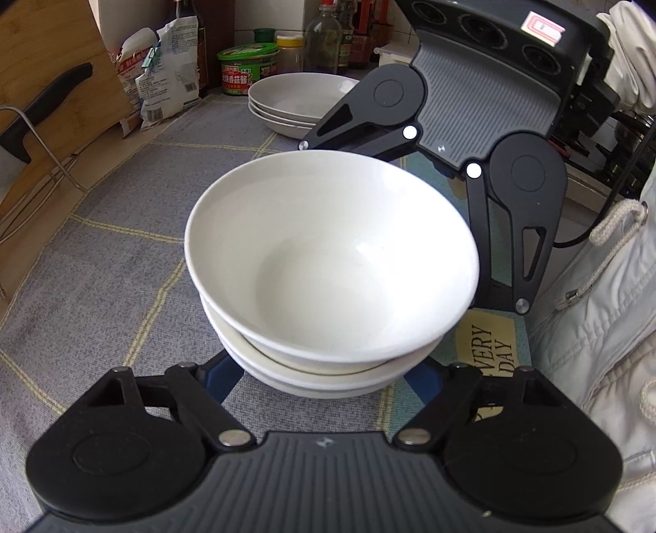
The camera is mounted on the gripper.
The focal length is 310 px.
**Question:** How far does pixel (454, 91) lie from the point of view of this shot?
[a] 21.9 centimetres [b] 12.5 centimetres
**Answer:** b

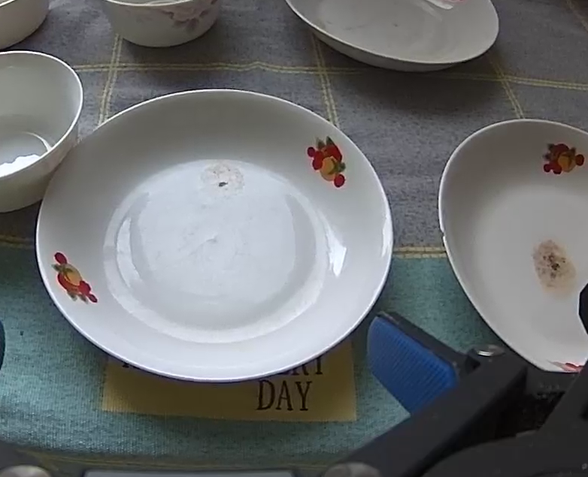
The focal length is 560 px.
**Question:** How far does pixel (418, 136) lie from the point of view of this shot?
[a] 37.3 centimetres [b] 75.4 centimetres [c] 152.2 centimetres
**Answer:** a

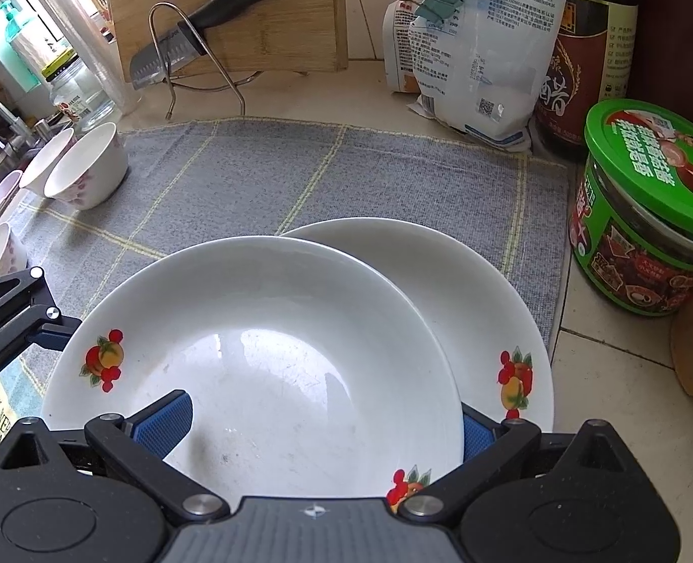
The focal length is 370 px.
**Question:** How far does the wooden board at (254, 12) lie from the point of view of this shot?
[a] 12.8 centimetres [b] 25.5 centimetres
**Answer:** b

